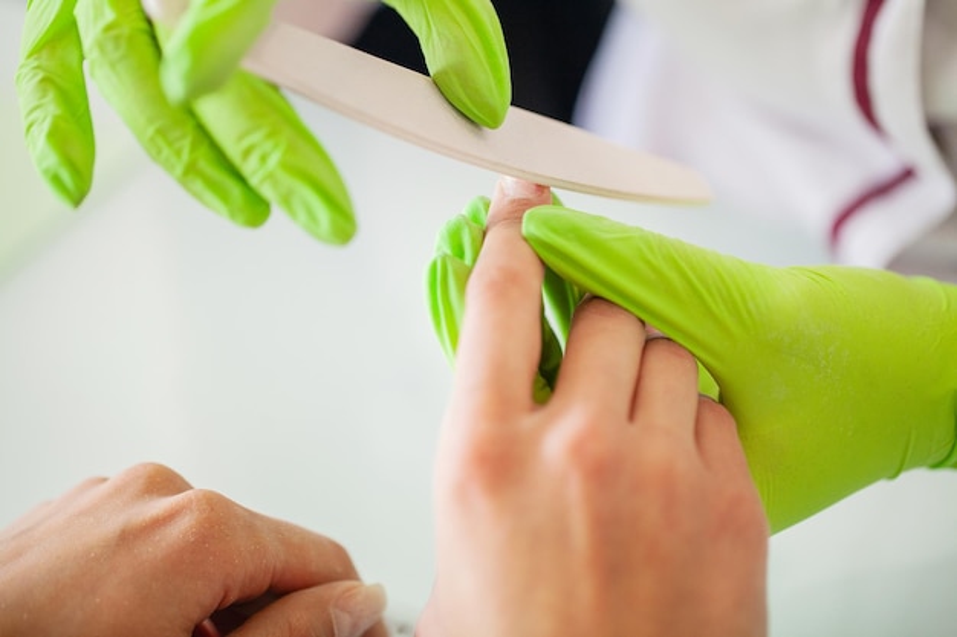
Checking: how far is the nail file located at (454, 132) from my camera right now in centimetres? Use a full sentence.
=> The estimated depth of the nail file located at (454, 132) from the camera is 38.7 cm.
Depth of pixel (444, 272) from the viewer in centimetres? Use a full sentence.
=> Pixel (444, 272) has a depth from the camera of 37.9 cm.
Of pixel (898, 344) and pixel (323, 465), which one is farther from the camera? Use a full sentence.
=> In terms of distance to the camera, between pixel (323, 465) and pixel (898, 344) the larger belongs to pixel (323, 465).
What's the depth of pixel (884, 237) in this frame in centimetres? Use a full sentence.
=> The distance between the camera and pixel (884, 237) comes out to 52.2 cm.
If I drew a straight line from pixel (898, 344) to the nail file located at (454, 132), how long would it be in centimetres? Use a full sentence.
=> The Euclidean distance from pixel (898, 344) to the nail file located at (454, 132) measures 14.1 cm.
